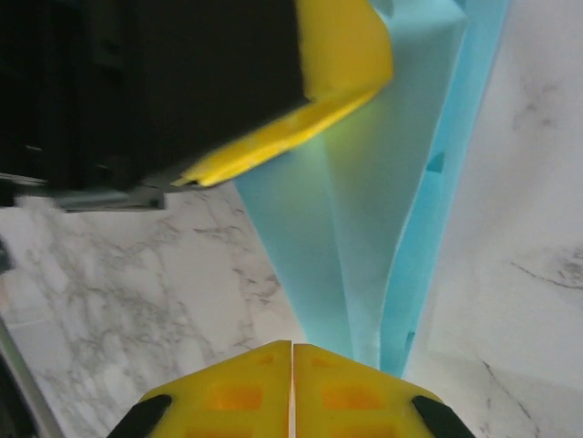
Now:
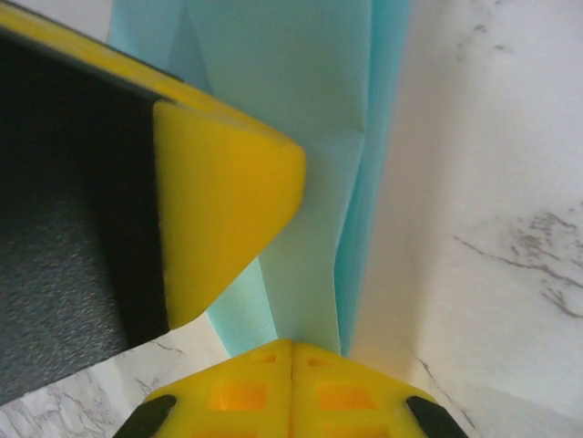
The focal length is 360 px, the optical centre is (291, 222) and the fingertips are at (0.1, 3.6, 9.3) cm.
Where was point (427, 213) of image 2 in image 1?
[489, 243]
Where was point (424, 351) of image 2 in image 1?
[486, 354]
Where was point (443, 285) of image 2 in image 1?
[501, 300]
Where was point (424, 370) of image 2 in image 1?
[486, 370]
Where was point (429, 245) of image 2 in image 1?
[490, 268]
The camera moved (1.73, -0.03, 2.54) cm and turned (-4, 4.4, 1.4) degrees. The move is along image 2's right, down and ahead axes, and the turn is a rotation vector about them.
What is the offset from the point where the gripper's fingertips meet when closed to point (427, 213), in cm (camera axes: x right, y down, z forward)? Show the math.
Match in image 1: (489, 243)
Lens distortion: small
With the camera's turn undone = (489, 243) rotated by (4, -4.4, -1.4) degrees = (454, 213)
Shift in x = 454 − 427 = 27 px
Pixels from centre = 454 − 291 = 163 px
Depth = (focal length × move right − pixels from centre × move ahead) ÷ shift = (360 × 1.73 − 163 × 2.54) ÷ 27 = (622.8 − 414.02) ÷ 27 = 208.78 ÷ 27 = 7.7 cm
Right of the camera = (x − centre x) × depth ÷ focal length = (427 − 291) × 7.7 ÷ 360 = 2.9 cm
Down from the camera = (y − centre y) × depth ÷ focal length = (213 − 222) × 7.7 ÷ 360 = -0.2 cm
From the fingertips = (right, down, depth) − fingertips = (2.9, -0.2, 7.7) − (0.1, 3.6, 9.3) = (2.8, -3.8, -1.6) cm
Between the fingers? no
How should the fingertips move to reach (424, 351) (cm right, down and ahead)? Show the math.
Match in image 1: (486, 354)
Lens distortion: small
With the camera's turn undone = (486, 354) rotated by (4, -4.4, -1.4) degrees = (451, 318)
Shift in y = 318 − 351 = -33 px
Pixels from centre = 318 − 222 = 96 px
Depth = (focal length × move down − pixels from centre × move ahead) ÷ shift = (360 × (-0.03) − 96 × 2.54) ÷ (-33) = (-10.8 − 243.84) ÷ (-33) = -254.64 ÷ (-33) = 7.7 cm
Right of the camera = (x − centre x) × depth ÷ focal length = (424 − 291) × 7.7 ÷ 360 = 2.8 cm
Down from the camera = (y − centre y) × depth ÷ focal length = (351 − 222) × 7.7 ÷ 360 = 2.8 cm
From the fingertips = (right, down, depth) − fingertips = (2.8, 2.8, 7.7) − (0.1, 3.6, 9.3) = (2.7, -0.8, -1.6) cm
Between the fingers? maybe
